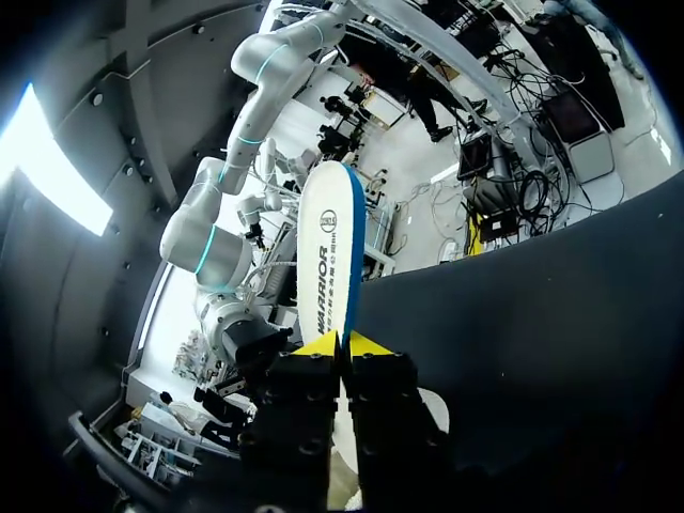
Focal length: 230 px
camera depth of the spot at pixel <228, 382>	6.9 in
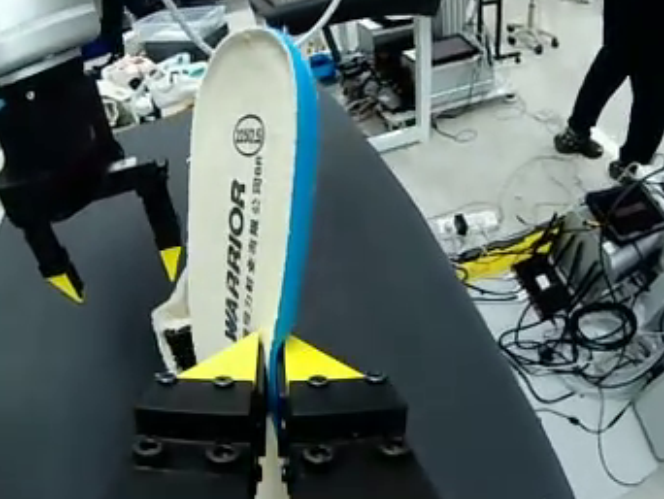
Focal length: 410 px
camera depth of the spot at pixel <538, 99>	76.8 in
